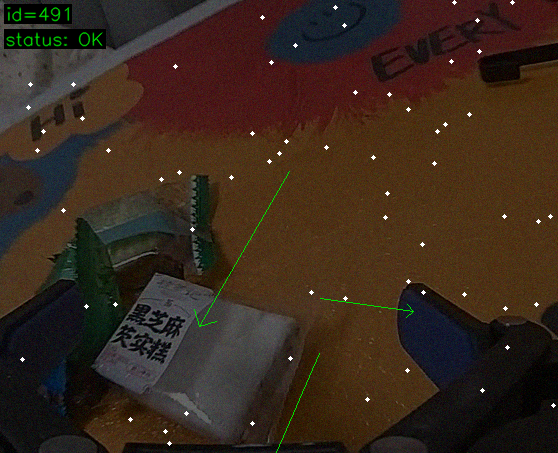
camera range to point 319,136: 11.0 inches
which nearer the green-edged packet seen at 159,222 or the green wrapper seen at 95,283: The green wrapper
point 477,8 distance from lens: 12.1 inches
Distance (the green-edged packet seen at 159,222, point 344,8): 8.2 inches
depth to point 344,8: 14.1 inches
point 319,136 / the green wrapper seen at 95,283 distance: 5.4 inches
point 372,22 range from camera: 13.2 inches
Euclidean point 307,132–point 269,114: 1.3 inches
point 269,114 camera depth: 12.1 inches
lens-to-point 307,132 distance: 11.3 inches
